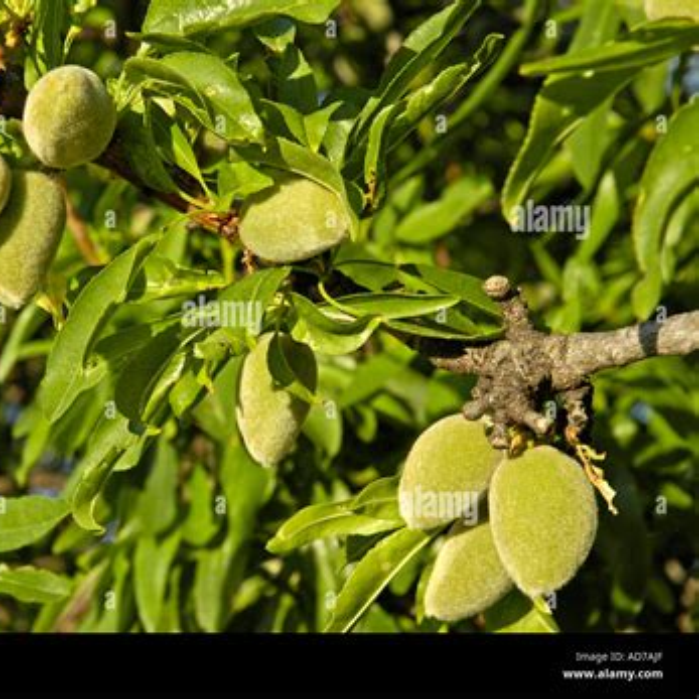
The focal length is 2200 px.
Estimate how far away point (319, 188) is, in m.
0.530
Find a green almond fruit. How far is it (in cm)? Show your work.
Pixel: (542, 518)
Edge pixels: (538, 448), (544, 593)
Size in pixels = sqrt((544 - 538)^2 + (593 - 448)^2) = 145 px
Real size ≈ 3.4 cm
Depth = focal length * real size / size in pixels = 2200 * 3.4 / 145 = 51.6 cm
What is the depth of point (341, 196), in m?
0.515
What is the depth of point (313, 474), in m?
0.754
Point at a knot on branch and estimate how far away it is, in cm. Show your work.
Pixel: (522, 375)
Edge pixels: (488, 278), (544, 436)
Size in pixels = sqrt((544 - 488)^2 + (436 - 278)^2) = 168 px
Real size ≈ 4.0 cm
Depth = focal length * real size / size in pixels = 2200 * 4.0 / 168 = 52.4 cm
